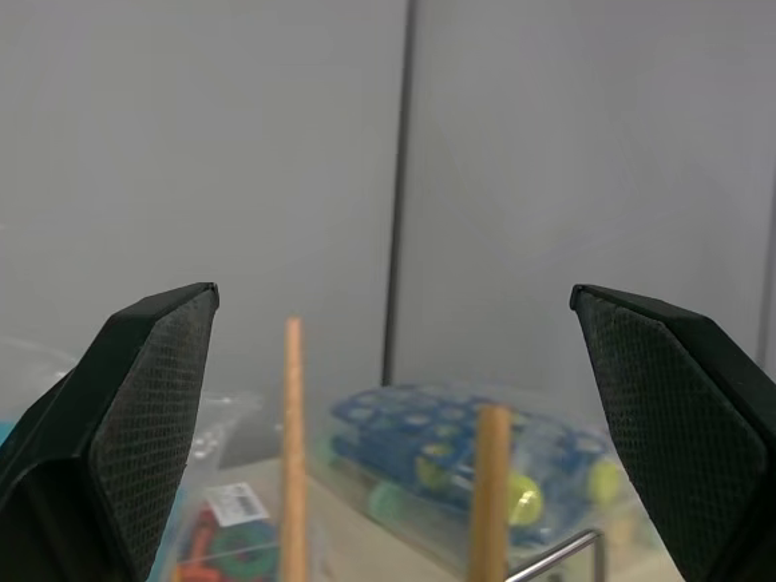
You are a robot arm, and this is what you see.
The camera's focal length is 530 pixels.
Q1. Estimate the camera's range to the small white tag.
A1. about 0.401 metres

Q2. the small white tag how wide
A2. about 0.039 metres

